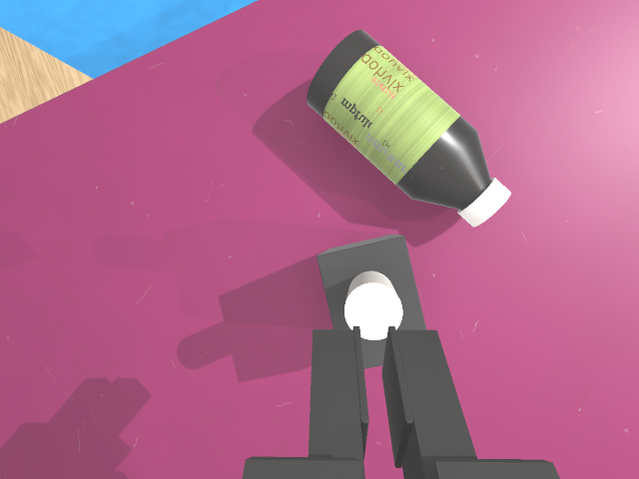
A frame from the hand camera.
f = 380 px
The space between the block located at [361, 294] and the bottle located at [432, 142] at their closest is 0.025 m.
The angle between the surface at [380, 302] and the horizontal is 0°.
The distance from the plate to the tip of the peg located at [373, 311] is 0.043 m.
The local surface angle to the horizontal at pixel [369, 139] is 50°.
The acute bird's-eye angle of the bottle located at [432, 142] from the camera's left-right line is 43°.
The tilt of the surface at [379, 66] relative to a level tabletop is 24°.
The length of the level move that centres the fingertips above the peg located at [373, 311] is 0.002 m.
